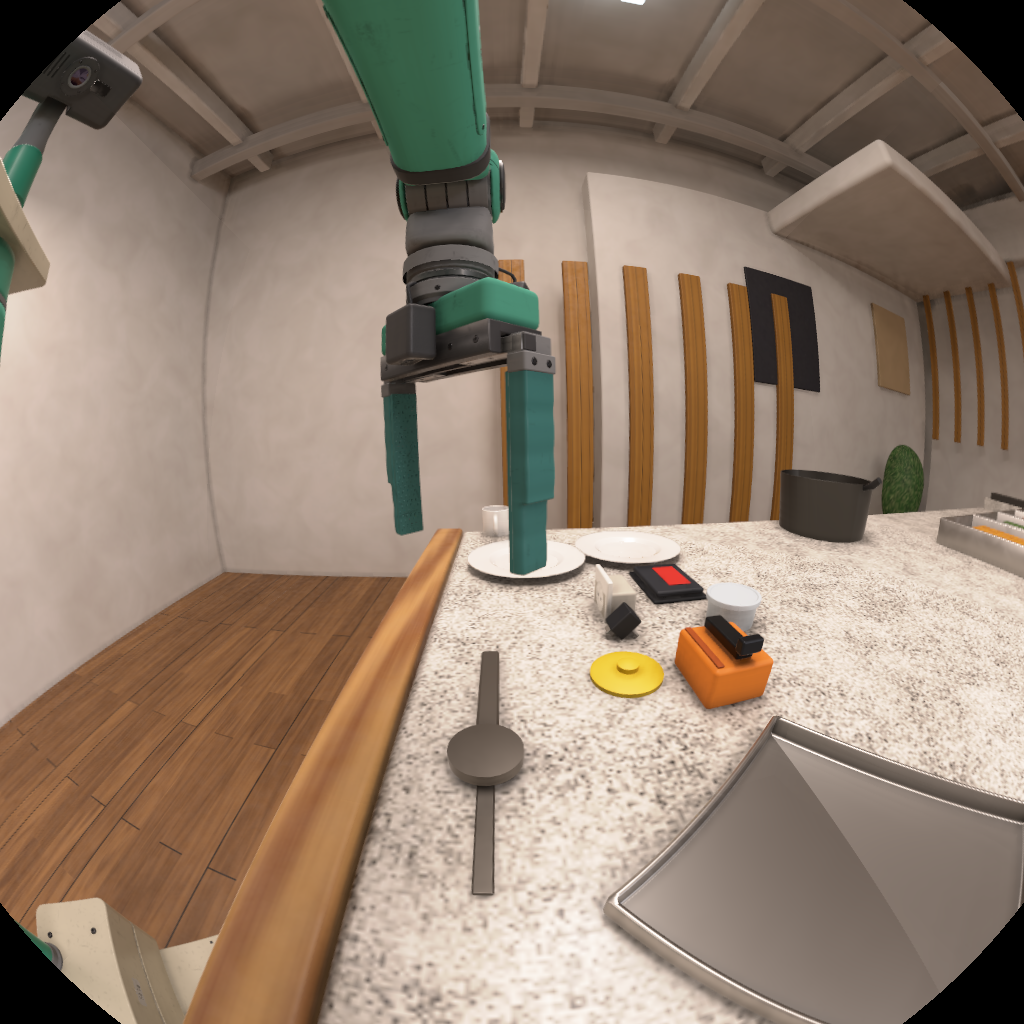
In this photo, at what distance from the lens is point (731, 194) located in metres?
2.423

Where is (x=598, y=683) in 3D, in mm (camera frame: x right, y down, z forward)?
(102, 202, 420)

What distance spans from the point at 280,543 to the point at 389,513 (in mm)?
1120

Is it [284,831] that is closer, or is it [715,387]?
[284,831]

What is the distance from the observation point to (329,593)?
2.755m

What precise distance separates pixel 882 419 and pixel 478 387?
4.075 m

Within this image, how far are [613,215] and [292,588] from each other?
3893 millimetres

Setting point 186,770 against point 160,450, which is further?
point 160,450

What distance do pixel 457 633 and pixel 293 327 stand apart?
323.1 centimetres

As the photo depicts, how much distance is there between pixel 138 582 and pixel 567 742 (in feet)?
10.870

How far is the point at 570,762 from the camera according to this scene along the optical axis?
0.308 meters

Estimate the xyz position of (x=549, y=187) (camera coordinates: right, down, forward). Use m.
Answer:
(0.315, -2.723, 2.451)

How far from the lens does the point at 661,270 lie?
236.4cm

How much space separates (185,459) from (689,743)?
12.597 feet

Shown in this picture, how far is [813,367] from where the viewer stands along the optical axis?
2.501 metres

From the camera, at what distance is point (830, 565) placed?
0.714 meters

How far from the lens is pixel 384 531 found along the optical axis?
304.2 cm

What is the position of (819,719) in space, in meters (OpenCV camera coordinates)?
(0.343, 0.231, 0.292)

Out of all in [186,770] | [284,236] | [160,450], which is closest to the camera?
[186,770]

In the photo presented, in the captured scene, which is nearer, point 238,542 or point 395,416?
point 395,416

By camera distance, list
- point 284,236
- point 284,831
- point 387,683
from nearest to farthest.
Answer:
point 284,831
point 387,683
point 284,236

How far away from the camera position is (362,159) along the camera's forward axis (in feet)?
7.555

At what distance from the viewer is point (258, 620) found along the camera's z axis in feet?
7.334
